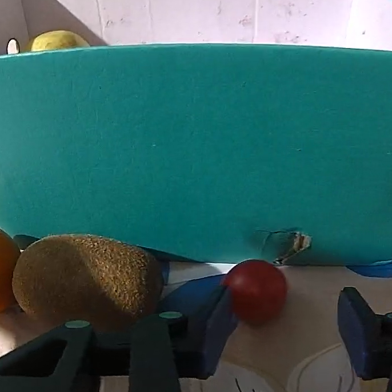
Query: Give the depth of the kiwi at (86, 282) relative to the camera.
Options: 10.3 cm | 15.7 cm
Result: 15.7 cm
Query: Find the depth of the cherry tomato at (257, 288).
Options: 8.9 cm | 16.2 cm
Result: 16.2 cm
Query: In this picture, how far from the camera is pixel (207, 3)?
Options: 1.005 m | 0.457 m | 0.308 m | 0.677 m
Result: 0.308 m
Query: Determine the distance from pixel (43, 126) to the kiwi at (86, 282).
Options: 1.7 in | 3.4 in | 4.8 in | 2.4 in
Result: 2.4 in
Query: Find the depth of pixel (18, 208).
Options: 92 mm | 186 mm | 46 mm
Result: 186 mm
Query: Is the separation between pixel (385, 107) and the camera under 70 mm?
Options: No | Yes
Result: No
